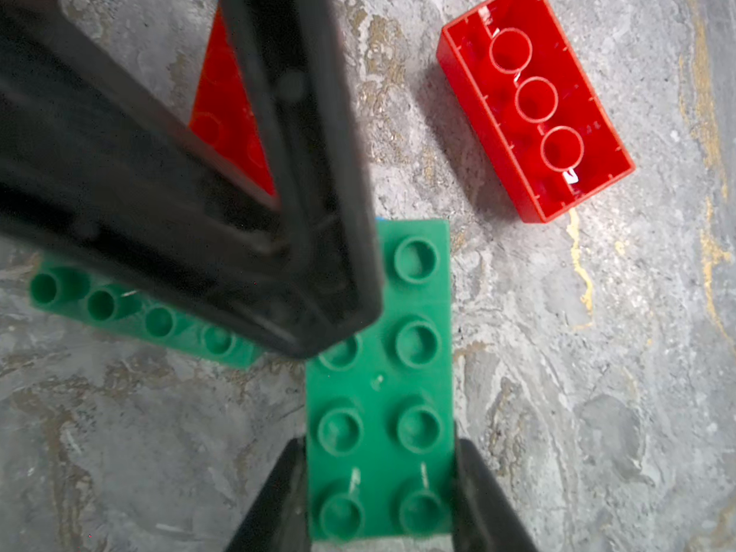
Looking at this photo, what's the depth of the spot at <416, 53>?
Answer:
The spot at <416, 53> appears at a camera distance of 14 cm.
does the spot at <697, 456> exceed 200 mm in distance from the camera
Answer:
No
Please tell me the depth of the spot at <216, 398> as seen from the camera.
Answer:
The spot at <216, 398> appears at a camera distance of 16 cm.
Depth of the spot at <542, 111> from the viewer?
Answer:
The depth of the spot at <542, 111> is 12 cm.
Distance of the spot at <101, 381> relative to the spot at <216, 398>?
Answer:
The direct distance between the spot at <216, 398> and the spot at <101, 381> works out to 4 cm.
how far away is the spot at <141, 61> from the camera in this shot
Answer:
Measured from the camera, the spot at <141, 61> is 14 cm away.
